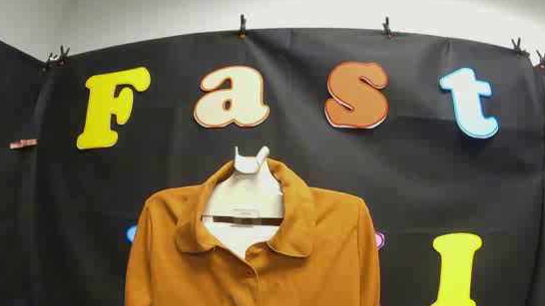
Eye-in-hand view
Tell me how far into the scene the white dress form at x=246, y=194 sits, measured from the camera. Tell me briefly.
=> The white dress form at x=246, y=194 lies at roughly 0.527 m from the camera.
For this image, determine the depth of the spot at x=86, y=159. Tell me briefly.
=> The estimated depth of the spot at x=86, y=159 from the camera is 0.948 m.
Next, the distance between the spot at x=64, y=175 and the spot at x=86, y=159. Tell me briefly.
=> The distance of the spot at x=64, y=175 from the spot at x=86, y=159 is about 0.108 m.
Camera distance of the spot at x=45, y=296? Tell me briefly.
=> In this image, the depth of the spot at x=45, y=296 is roughly 0.829 m.
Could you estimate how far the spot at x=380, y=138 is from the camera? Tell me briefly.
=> The camera is separated from the spot at x=380, y=138 by 0.913 m.
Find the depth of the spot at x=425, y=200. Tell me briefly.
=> The spot at x=425, y=200 lies at roughly 0.856 m from the camera.
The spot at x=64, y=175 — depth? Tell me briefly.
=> The spot at x=64, y=175 sits 0.938 m from the camera.
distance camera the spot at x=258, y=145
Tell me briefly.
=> The spot at x=258, y=145 appears at a camera distance of 0.937 m.
